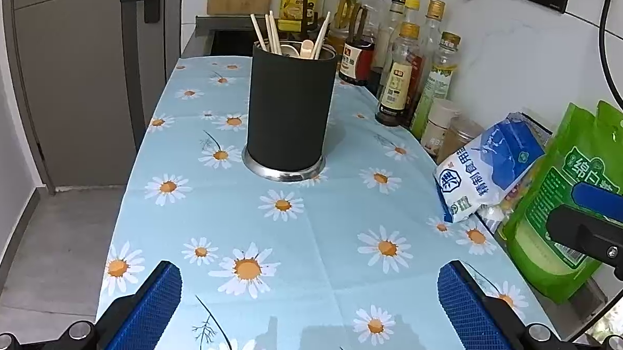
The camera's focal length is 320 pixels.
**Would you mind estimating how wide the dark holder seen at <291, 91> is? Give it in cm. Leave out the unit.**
10.1

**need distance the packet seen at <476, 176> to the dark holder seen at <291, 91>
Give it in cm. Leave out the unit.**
27.9

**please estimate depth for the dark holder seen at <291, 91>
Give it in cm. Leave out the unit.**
36.1

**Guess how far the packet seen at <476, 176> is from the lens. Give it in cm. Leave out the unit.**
41.3

